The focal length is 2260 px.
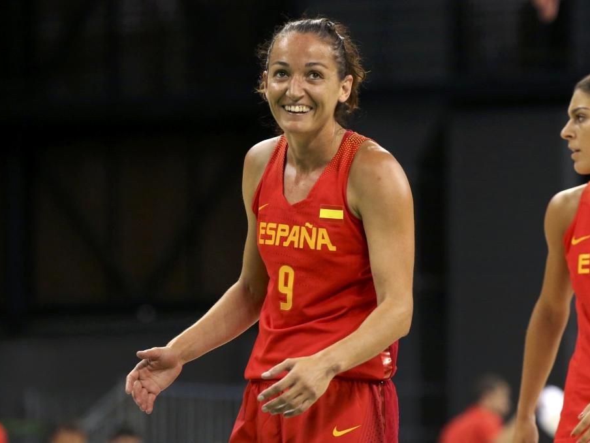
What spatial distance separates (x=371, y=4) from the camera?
25.3m

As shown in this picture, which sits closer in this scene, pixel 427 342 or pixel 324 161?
pixel 324 161

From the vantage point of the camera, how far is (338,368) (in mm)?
5699

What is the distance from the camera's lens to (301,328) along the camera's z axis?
6488 millimetres

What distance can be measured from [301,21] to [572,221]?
1.38 m

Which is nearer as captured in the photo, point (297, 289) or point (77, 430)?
point (297, 289)

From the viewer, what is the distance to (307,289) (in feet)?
21.4

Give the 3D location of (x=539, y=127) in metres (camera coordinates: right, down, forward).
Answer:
(2.55, -0.98, 23.66)

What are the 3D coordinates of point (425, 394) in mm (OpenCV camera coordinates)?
(1456, 1928, 25199)

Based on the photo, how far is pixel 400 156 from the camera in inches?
1000

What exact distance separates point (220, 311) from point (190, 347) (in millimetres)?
301

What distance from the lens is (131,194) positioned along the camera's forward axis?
96.5 ft

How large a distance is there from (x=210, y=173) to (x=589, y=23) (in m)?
6.70

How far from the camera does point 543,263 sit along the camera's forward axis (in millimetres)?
23524

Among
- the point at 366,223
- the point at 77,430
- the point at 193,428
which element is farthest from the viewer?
the point at 193,428

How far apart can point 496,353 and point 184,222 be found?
6.73 metres

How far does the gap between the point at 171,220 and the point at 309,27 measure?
22941 mm

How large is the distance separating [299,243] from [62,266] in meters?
23.4

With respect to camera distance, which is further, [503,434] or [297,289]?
[503,434]

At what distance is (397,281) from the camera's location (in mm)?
6144

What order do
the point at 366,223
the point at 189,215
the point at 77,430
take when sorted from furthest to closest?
1. the point at 189,215
2. the point at 77,430
3. the point at 366,223

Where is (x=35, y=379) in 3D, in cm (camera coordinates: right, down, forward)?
(-302, 184, 2637)

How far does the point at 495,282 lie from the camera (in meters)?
23.9
